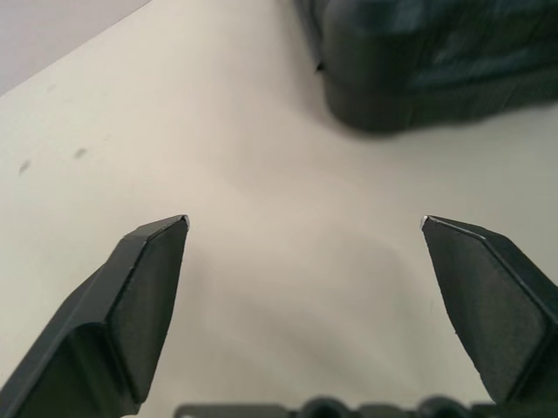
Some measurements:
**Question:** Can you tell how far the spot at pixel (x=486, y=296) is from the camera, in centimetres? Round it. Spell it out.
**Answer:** Seven centimetres

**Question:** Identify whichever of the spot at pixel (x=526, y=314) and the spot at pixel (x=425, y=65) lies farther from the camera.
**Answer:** The spot at pixel (x=425, y=65)

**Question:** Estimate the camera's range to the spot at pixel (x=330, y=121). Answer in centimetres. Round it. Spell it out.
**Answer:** Eighteen centimetres

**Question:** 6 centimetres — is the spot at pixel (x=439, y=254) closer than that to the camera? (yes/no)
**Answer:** No

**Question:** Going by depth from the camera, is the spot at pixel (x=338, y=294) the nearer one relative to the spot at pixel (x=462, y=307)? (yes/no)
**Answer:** No

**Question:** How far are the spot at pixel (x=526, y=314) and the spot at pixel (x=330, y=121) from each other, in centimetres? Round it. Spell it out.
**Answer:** Fourteen centimetres

